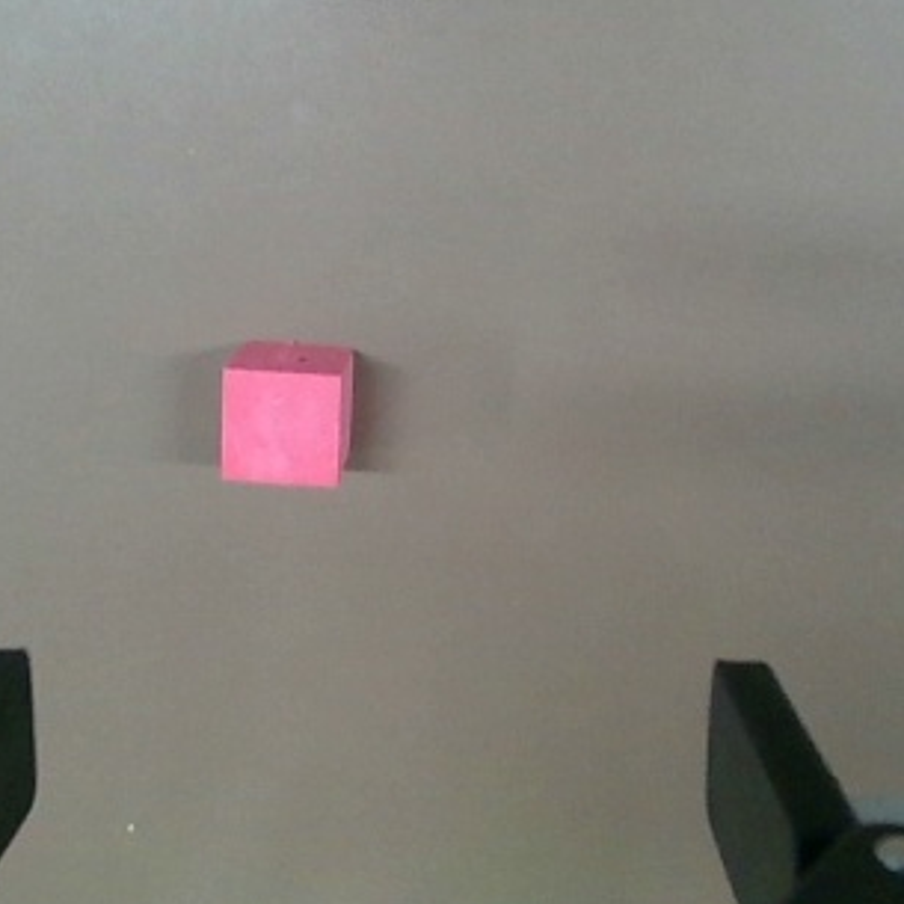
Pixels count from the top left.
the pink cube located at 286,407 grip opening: 0.064 m
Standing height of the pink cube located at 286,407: 0.062 m
